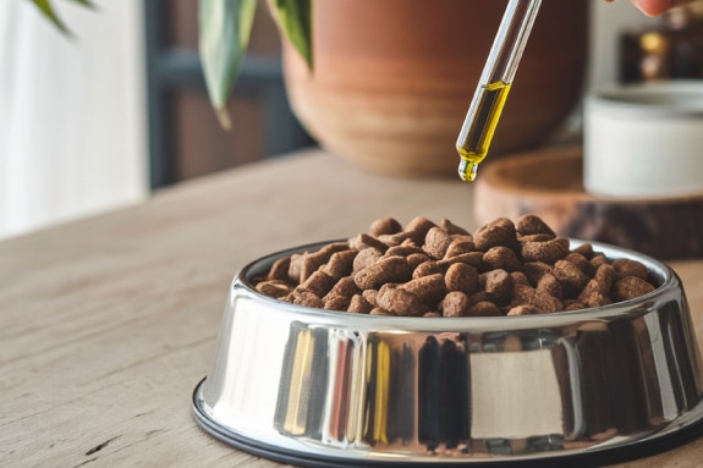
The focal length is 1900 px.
Judging from the image, the bowl rim is about 6 inches long.
The estimated distance from the round wood tray near (680, 214) to the bowl rim near (470, 321) is 11 inches.
Between the bowl rim and the round wood tray, the one closer to the camera is the bowl rim.
The camera sees the white ceramic jar near (675, 138) at a depth of 39 inches.
